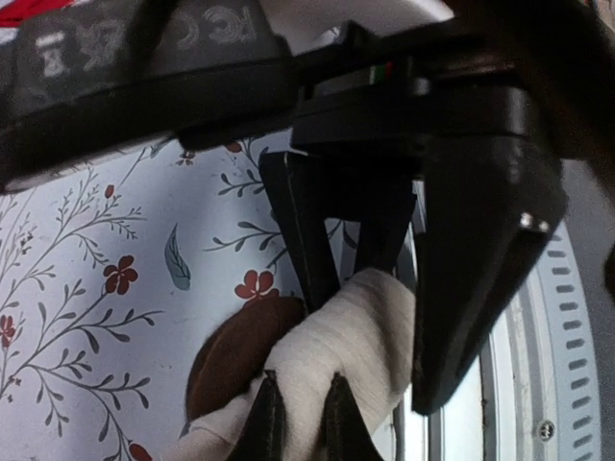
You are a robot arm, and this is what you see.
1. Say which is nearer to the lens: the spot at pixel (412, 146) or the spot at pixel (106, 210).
The spot at pixel (412, 146).
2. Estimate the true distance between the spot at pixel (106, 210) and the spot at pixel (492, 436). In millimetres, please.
213 mm.
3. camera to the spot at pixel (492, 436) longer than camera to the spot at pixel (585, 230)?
Nope.
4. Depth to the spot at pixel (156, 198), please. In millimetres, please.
150 mm.
